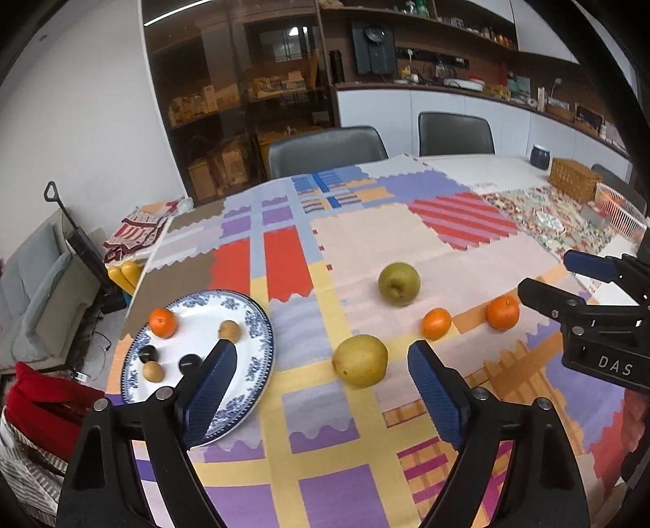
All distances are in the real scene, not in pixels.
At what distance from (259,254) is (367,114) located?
1010mm

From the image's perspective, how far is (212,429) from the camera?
0.604 feet

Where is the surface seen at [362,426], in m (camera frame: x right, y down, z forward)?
(0.036, 0.132, 0.190)

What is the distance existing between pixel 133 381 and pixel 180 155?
1.209m

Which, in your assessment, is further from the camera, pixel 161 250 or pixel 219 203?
pixel 219 203

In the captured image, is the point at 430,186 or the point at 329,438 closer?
the point at 329,438

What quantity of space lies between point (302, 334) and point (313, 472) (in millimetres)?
151

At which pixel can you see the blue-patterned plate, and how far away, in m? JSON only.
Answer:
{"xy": [260, 325], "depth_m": 0.275}

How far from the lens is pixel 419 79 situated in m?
1.153

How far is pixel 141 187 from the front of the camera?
126.5 centimetres

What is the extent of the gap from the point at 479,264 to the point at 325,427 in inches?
11.81

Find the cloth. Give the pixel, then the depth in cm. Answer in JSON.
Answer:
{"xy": [365, 231], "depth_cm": 40.6}

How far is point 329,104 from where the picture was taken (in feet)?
3.420

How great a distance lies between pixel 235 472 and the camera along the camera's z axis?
0.164 m

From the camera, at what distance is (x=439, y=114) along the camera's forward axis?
767mm

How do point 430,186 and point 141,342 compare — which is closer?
point 141,342

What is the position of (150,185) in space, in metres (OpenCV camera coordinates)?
(-1.131, -0.597, 1.282)

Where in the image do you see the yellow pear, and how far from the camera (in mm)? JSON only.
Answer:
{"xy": [360, 360], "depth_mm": 196}

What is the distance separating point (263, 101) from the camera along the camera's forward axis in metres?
1.030

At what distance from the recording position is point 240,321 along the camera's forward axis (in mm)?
290
